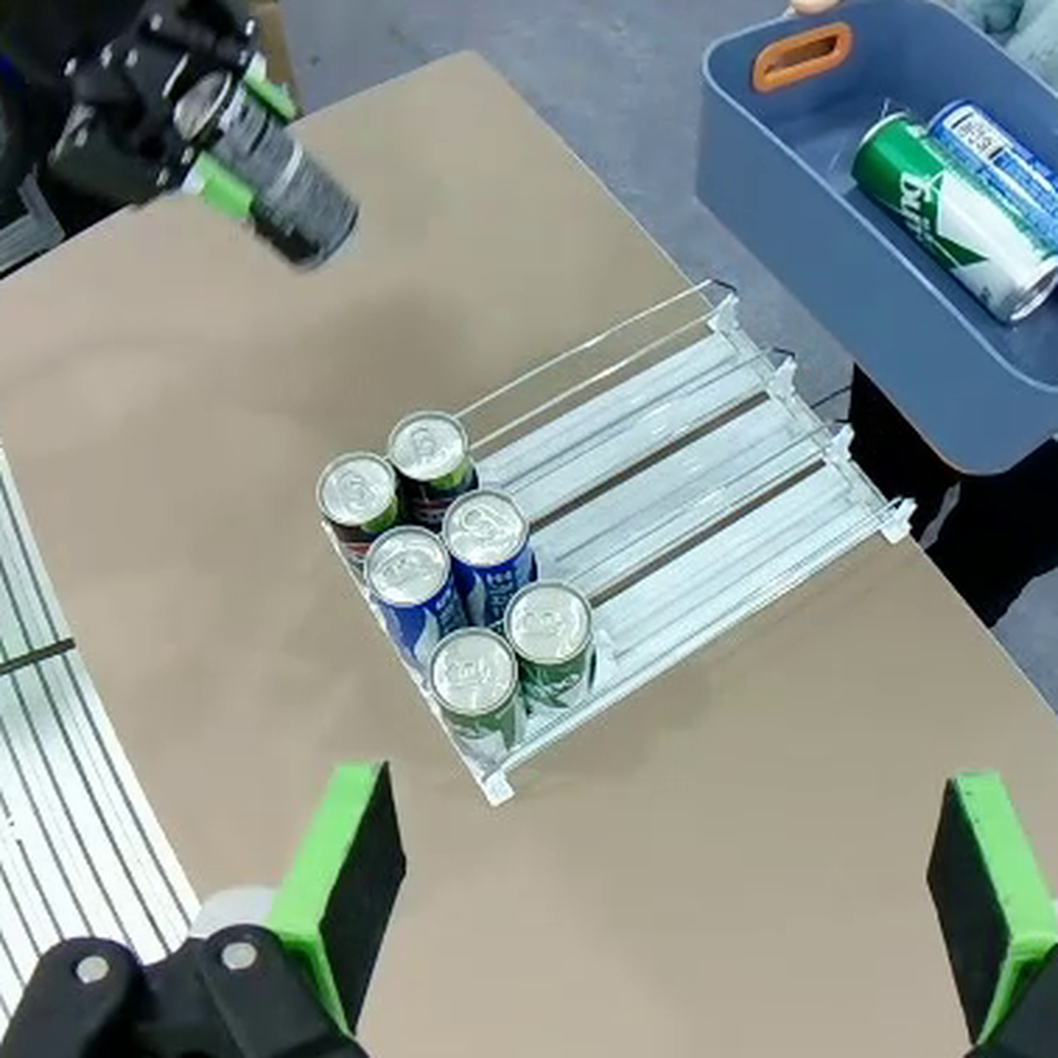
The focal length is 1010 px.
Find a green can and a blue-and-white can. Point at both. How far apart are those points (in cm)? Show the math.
Green can: at (549, 628), depth: about 57.9 cm
Blue-and-white can: at (407, 563), depth: about 58.7 cm
Gap in the image plane: about 9.4 cm
Depth gap = 58.7 - 57.9 = 0.8 cm
Straight-line distance = sqrt(gap in the image plane^2 + depth gap^2) = sqrt(9.4^2 + 0.8^2) = 9.4 cm
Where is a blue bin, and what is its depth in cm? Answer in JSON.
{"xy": [983, 387], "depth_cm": 49.6}
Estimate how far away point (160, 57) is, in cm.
41.2
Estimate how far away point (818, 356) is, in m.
1.917
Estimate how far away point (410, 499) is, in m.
0.668
